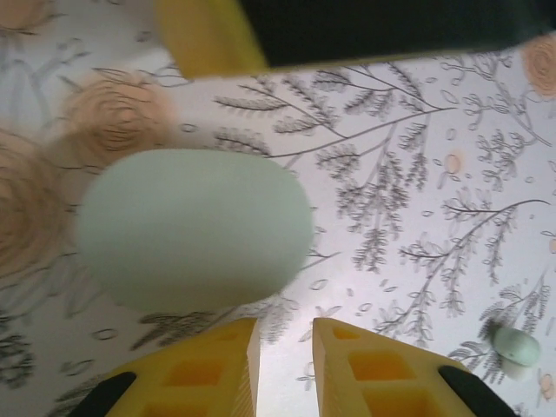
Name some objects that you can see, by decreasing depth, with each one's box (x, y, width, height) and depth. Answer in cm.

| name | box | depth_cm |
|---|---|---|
| pale green oval object | [493, 328, 47, 39] | 15.4 |
| black and yellow object | [156, 0, 400, 77] | 5.7 |

